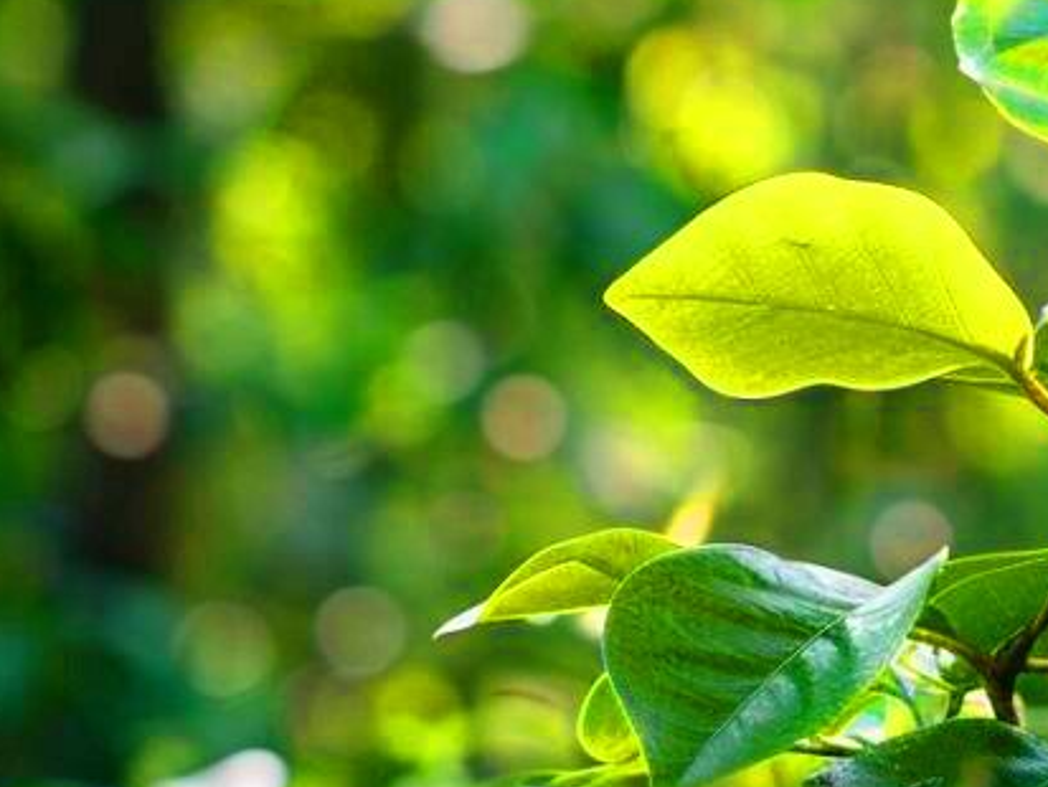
- Kindly provide the distance between the green leaf at (x=823, y=290) and the young tree at (x=1028, y=638). Give it in cm. Answer in a sentence.
- The distance of the green leaf at (x=823, y=290) from the young tree at (x=1028, y=638) is about 11.0 centimeters.
- From the surface at (x=886, y=277), how far is the surface at (x=924, y=275)? Give it in cm. Answer in a sentence.
- Taking depth into account, the surface at (x=886, y=277) and the surface at (x=924, y=275) are 0.9 centimeters apart.
- Please tell me the depth of the green leaf at (x=823, y=290) as seen from the camera. Give it in cm. Answer in a sentence.
- In camera coordinates, the green leaf at (x=823, y=290) has a depth of 98.5 centimeters.
